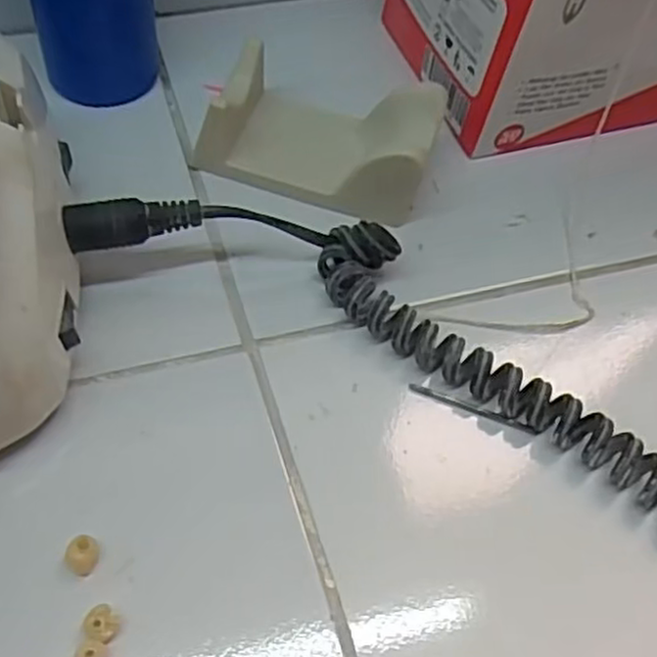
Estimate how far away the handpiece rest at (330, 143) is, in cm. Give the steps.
Endpoints: (212, 99), (428, 160)
Real span ≈ 9.0 cm
Apparent span = √((428 − 212)² + (160 − 99)²) = 224 px
Focal length ≈ 710 px
Depth = focal length × real span ÷ apparent span = 710 × 9.0 ÷ 224 = 28.5 cm
